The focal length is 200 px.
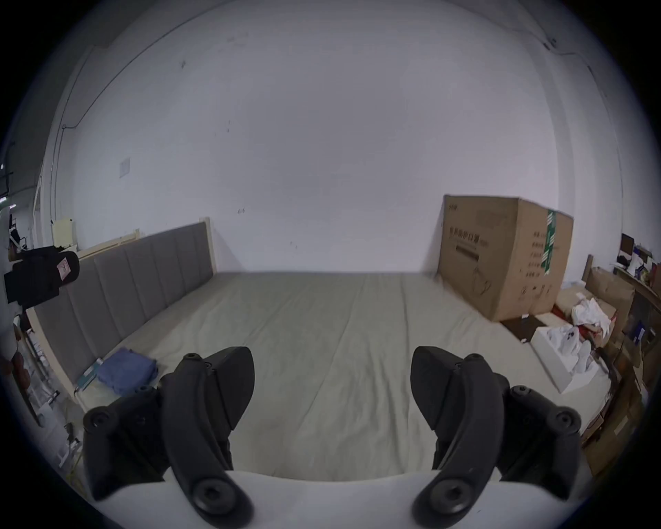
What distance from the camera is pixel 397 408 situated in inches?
13.47

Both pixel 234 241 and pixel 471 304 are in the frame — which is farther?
pixel 234 241

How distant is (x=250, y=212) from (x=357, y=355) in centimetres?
101.4

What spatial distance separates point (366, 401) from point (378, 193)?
1.00 metres

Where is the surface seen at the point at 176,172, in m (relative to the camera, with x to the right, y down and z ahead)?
(-1.130, -0.678, 1.042)

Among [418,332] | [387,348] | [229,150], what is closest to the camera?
[387,348]

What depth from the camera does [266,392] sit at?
393 mm

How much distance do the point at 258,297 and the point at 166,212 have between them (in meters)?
1.13

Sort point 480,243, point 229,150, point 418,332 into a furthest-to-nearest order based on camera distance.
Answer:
point 229,150
point 480,243
point 418,332

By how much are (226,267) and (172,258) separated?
1.486 feet

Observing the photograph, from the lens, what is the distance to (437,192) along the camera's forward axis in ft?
3.32

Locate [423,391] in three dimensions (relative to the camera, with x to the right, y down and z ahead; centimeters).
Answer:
(4.9, 6.7, 8.1)

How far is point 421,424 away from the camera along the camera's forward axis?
0.959 feet

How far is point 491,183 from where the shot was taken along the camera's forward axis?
94.2cm

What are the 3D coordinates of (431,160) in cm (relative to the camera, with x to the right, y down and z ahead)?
(59.5, -61.5, 95.1)

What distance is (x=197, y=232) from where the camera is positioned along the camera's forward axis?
39.68 inches

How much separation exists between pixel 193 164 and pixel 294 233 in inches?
35.51

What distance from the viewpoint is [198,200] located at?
1.11m

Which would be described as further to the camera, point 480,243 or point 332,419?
point 480,243

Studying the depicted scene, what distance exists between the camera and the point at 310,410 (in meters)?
0.35

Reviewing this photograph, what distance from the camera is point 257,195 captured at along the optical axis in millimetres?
1086

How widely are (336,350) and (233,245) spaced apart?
3.273 ft

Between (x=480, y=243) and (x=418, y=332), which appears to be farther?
(x=480, y=243)
